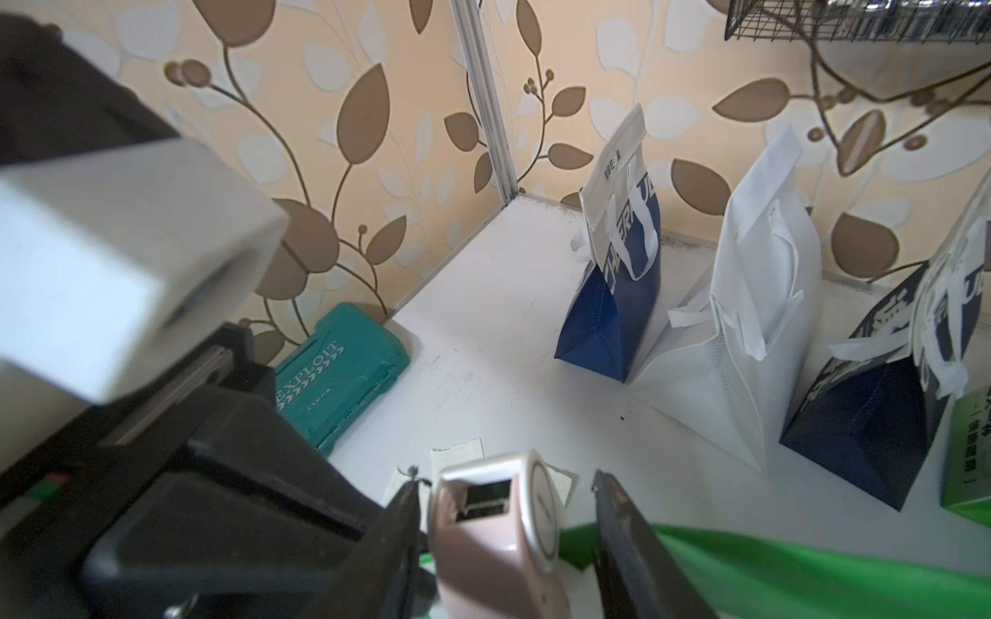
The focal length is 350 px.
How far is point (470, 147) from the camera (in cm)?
75.1
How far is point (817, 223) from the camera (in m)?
0.496
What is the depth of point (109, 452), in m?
0.094
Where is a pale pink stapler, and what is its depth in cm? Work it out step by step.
Position in the image: (497, 510)
Edges: (429, 541), (559, 534)
Apparent span = √((559 - 429)² + (541 - 534)²) = 130 px
True span ≈ 3.4 cm
Distance from the camera = focal length × true span / apparent span = 350 × 3.4 / 130 = 9.2 cm
